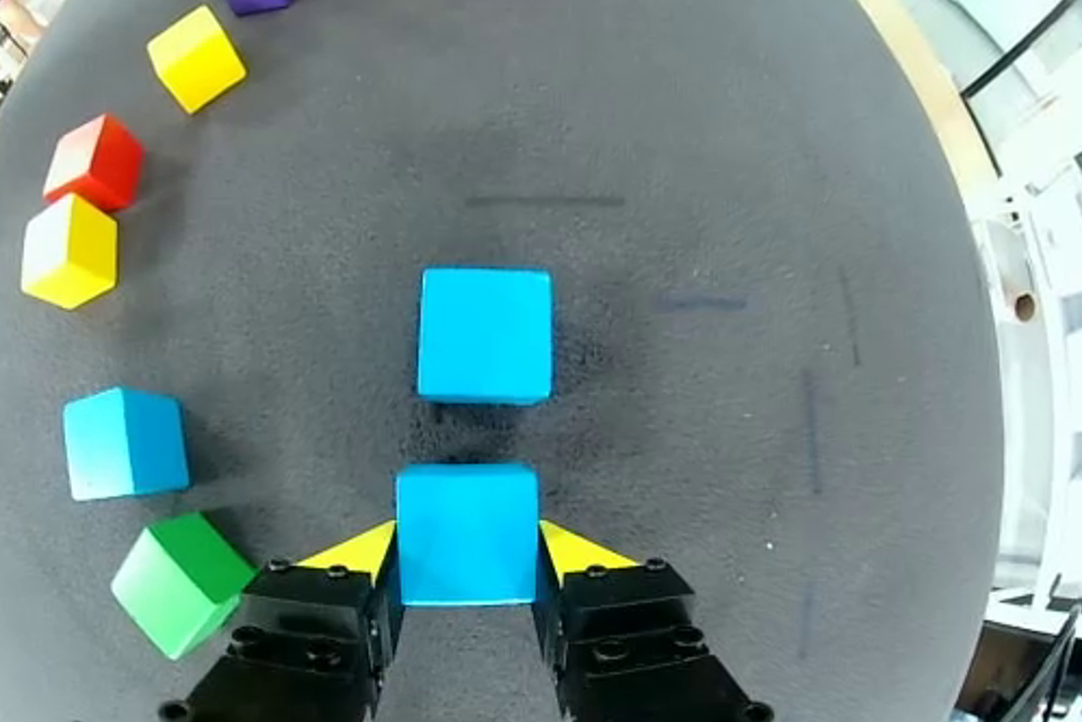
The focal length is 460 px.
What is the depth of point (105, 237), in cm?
12.6
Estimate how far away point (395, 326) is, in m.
0.133
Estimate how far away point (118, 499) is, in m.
0.120
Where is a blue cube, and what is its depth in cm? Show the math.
Location: (467, 534)
Edges: (397, 535), (541, 535)
Apparent size = 541 - 397 = 144 px
True size ~ 3.0 cm
Depth = focal length * true size / apparent size = 460 * 3.0 / 144 = 9.6 cm
